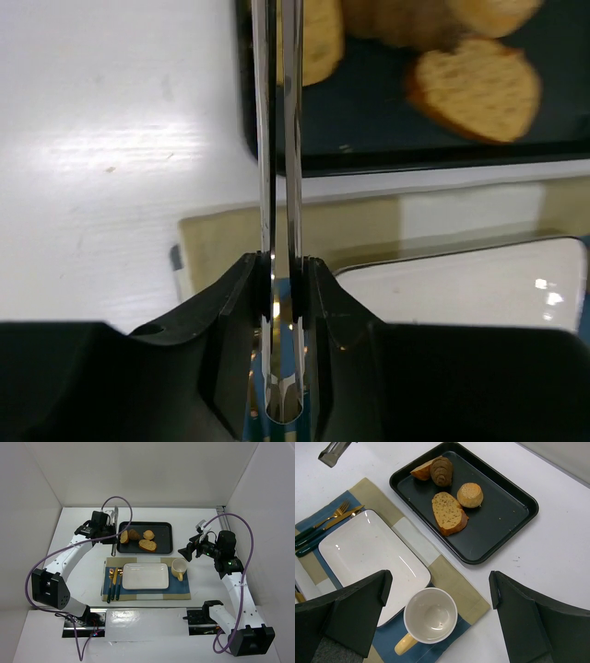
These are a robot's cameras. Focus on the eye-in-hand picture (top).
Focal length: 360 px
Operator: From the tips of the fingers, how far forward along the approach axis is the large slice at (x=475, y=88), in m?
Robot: 0.177
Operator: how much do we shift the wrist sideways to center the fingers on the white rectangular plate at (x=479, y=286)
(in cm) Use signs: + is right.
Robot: 17.8
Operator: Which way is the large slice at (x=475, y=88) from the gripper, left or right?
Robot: right
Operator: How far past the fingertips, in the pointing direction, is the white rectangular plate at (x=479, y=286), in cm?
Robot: 8.8
